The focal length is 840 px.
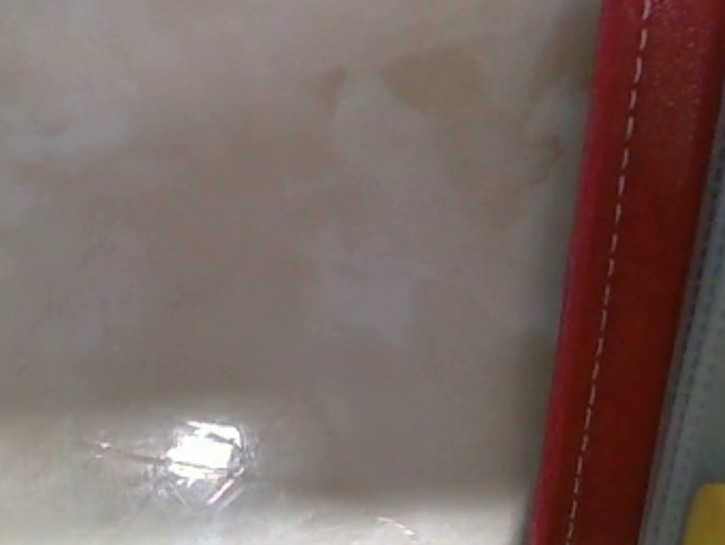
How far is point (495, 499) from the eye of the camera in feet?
0.35

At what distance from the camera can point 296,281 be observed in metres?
0.10

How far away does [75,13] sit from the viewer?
84mm

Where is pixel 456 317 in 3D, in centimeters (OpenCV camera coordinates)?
(1.1, 0.5, 10.0)

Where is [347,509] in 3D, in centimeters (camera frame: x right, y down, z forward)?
(-0.2, 2.9, 10.6)

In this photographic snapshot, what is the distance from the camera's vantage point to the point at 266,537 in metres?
0.11

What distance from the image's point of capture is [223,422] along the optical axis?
10.0cm

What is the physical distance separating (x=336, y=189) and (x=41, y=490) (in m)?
0.05

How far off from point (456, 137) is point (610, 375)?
3.1 centimetres

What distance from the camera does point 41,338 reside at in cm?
9.4

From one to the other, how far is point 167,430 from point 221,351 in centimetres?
1.2

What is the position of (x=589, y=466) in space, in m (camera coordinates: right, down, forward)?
(0.026, 0.022, 0.102)

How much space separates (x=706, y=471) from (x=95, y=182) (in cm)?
7.5

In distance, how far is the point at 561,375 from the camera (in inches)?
3.91

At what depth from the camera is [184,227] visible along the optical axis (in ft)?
0.30

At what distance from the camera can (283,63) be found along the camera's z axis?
0.289 feet

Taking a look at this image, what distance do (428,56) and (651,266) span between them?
0.106 ft

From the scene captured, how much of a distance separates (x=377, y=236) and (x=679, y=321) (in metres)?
0.03
